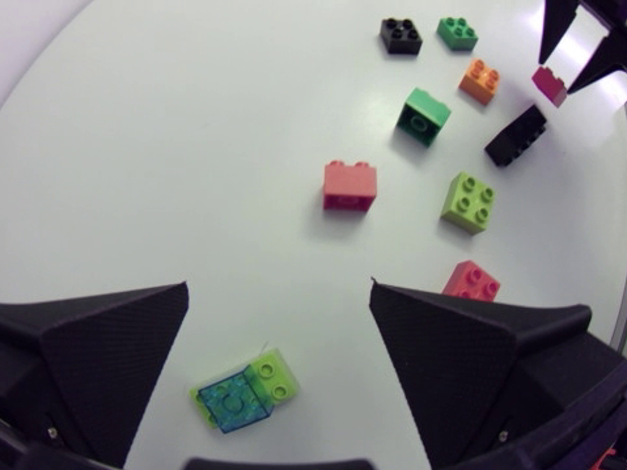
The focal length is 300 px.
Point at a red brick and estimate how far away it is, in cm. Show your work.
Position in the image: (352, 185)
Endpoints: (324, 184), (376, 187)
Apparent size = sqrt((376 - 324)^2 + (187 - 184)^2) = 52 px
True size ≈ 3.1 cm
Depth = focal length * true size / apparent size = 300 * 3.1 / 52 = 17.9 cm
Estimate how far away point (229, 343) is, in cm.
18.4
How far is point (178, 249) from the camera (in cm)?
20.6
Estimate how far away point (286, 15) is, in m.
0.260
